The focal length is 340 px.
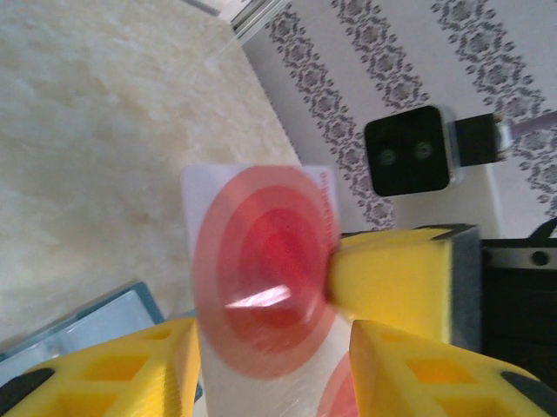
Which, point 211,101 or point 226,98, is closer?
point 211,101

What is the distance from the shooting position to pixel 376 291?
99 millimetres

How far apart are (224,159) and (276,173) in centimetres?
37.5

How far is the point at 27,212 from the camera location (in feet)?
0.776

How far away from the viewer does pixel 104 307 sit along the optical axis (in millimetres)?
242

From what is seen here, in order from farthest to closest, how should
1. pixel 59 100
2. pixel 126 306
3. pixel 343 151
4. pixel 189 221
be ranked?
pixel 343 151 > pixel 59 100 > pixel 126 306 > pixel 189 221

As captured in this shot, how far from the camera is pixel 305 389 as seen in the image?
0.092 meters

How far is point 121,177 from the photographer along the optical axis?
0.312 m

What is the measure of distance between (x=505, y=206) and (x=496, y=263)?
0.510 m

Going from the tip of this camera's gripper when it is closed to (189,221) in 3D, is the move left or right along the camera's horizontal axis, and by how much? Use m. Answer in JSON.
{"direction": "left", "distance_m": 0.018}

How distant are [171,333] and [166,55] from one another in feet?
1.492

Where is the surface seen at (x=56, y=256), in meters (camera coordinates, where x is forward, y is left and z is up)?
(0.239, 0.153, -0.032)

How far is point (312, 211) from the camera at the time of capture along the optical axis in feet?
0.318

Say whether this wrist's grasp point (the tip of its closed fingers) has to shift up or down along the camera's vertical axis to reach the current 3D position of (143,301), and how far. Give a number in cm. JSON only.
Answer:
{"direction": "down", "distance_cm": 3.7}

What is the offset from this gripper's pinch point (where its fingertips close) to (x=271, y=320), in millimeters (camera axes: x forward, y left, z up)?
(-9, 1, 7)

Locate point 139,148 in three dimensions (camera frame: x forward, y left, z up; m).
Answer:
(0.344, 0.134, 0.063)

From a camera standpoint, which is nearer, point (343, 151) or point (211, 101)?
point (211, 101)

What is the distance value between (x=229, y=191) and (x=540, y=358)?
132 mm

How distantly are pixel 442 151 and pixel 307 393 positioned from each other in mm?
127

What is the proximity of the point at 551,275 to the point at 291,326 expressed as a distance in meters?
0.116

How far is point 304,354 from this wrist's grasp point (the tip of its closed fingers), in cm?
0.9

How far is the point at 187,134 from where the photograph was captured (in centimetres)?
41.4

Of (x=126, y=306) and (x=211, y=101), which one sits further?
(x=211, y=101)

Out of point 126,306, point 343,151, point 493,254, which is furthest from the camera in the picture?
point 343,151

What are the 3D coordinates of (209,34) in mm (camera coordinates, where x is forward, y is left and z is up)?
(577, 108, 301)

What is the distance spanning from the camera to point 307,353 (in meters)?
0.094

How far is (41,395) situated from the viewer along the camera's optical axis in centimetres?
5.6
